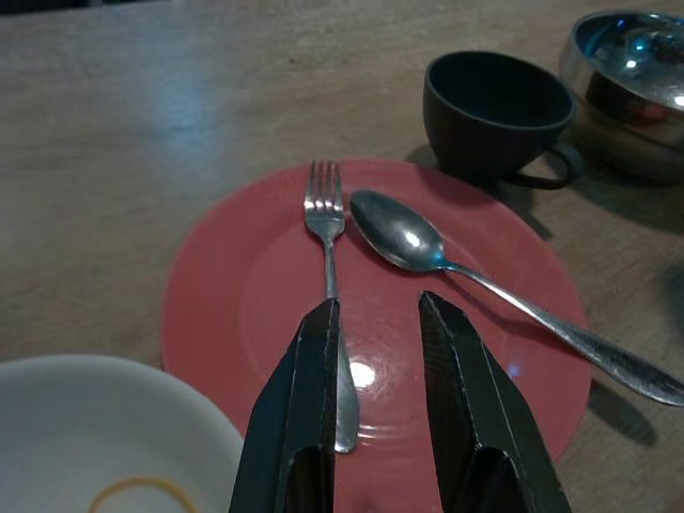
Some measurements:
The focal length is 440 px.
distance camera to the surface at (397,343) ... 22.5 centimetres.
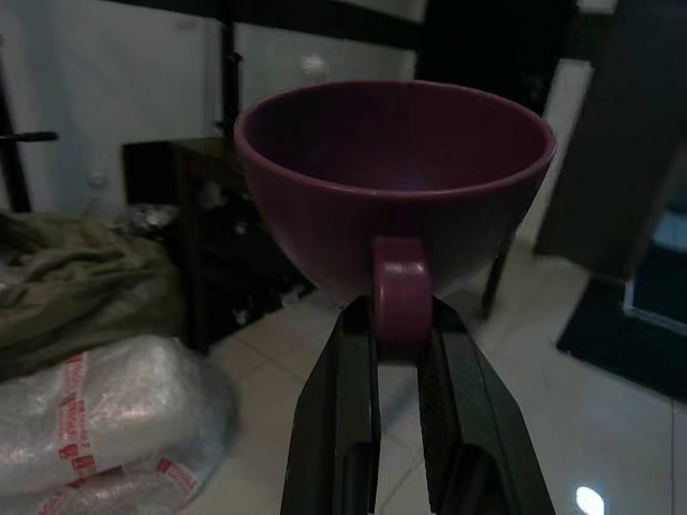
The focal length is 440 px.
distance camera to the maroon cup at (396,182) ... 18.6 centimetres.
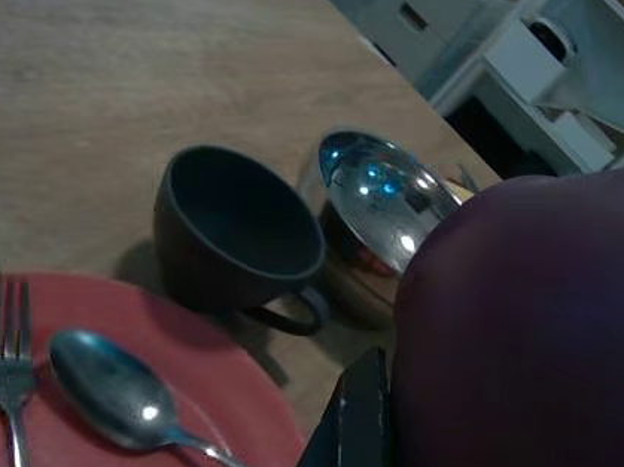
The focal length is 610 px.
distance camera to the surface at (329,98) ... 69.0 centimetres.
